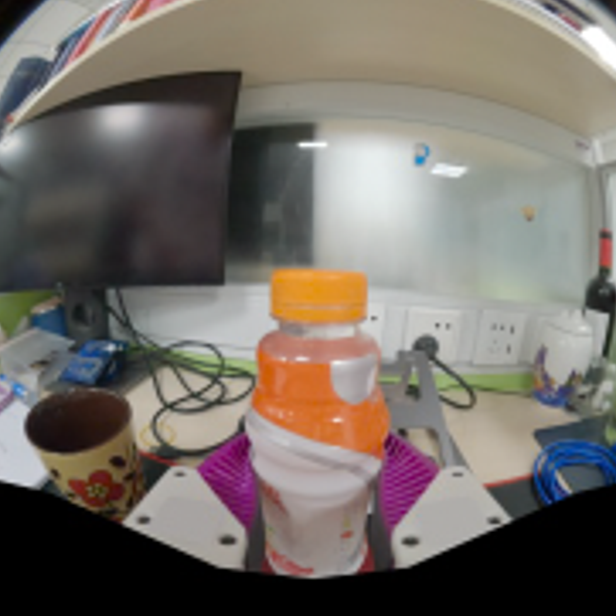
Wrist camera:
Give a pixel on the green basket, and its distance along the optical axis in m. No green basket in view
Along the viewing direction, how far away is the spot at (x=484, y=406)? 0.342 m
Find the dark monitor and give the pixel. (x=110, y=185)
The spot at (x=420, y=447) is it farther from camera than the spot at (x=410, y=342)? No
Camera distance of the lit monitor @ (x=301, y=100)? Lit monitor not found
